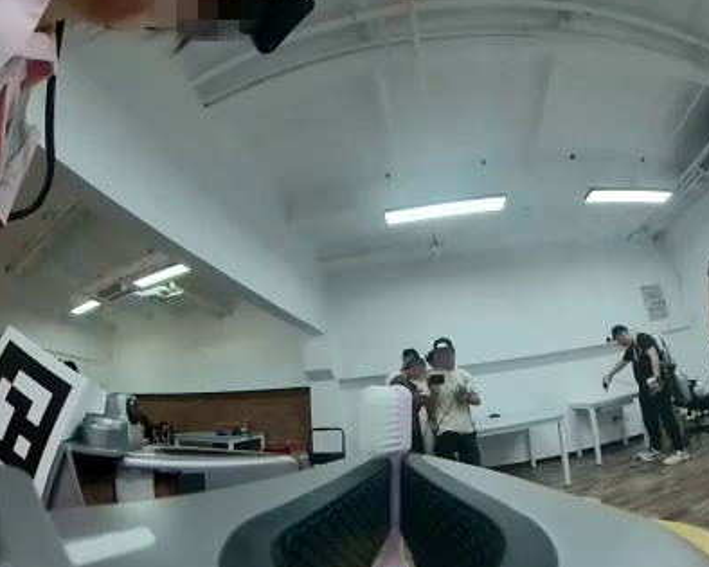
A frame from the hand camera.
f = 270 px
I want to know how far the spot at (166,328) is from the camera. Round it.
Approximately 17 ft.
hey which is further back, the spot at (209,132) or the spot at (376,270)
the spot at (376,270)
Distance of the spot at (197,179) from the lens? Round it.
I'd estimate 6 ft.
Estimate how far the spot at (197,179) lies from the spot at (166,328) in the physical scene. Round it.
Roughly 15 ft.
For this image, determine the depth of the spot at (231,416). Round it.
Roughly 13 ft from the viewpoint.
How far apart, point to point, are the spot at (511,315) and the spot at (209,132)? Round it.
Roughly 13 ft.
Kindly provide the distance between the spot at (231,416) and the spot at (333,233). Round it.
It's about 11 ft.
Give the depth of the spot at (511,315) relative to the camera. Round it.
Maybe 11 ft.
